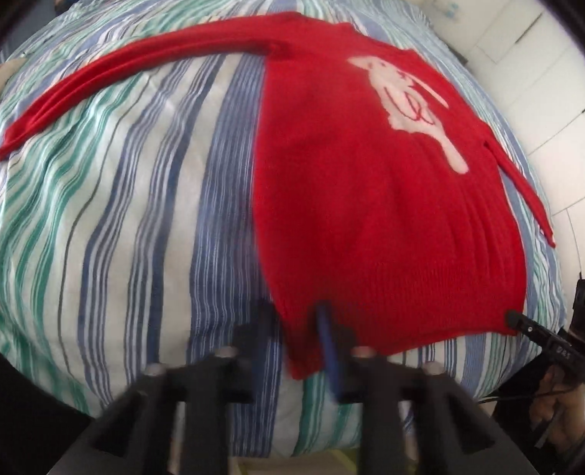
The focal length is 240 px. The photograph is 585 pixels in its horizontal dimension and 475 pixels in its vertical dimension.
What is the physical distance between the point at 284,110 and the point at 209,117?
56mm

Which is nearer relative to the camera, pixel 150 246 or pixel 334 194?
pixel 150 246

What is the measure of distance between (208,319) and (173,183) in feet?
0.250

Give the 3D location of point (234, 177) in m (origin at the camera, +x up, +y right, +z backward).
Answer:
(0.035, -0.034, -0.132)

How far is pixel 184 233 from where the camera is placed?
0.112 m

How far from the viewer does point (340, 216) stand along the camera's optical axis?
0.133m

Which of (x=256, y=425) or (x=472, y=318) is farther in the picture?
(x=472, y=318)

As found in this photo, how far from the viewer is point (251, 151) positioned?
0.142 meters

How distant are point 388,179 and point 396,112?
104 mm

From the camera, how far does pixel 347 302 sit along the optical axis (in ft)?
0.384

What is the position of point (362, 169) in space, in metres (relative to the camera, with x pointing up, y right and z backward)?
(0.047, 0.048, -0.153)

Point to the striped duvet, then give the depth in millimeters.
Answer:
[142,223], 105 millimeters

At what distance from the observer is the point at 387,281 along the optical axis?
0.126m

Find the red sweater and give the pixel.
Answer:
(372, 208)

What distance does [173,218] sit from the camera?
112mm

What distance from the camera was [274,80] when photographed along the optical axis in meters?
0.175

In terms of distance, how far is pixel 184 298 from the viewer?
10.0 cm

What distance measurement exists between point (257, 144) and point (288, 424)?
166 millimetres

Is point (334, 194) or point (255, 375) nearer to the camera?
point (255, 375)
